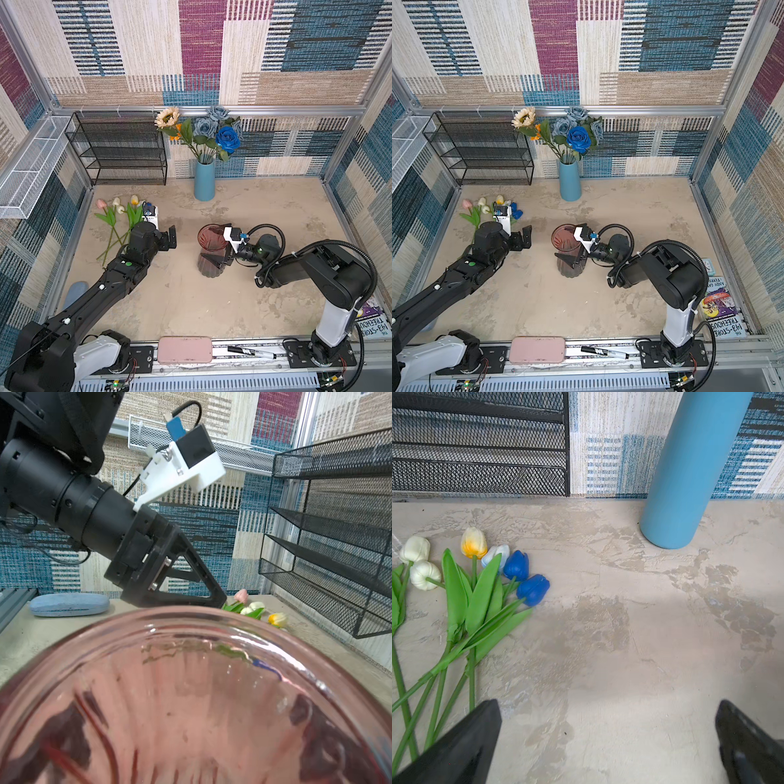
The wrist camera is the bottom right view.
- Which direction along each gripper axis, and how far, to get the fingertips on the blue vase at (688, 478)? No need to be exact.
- 5 in to the right; 3 in up; 11 in forward
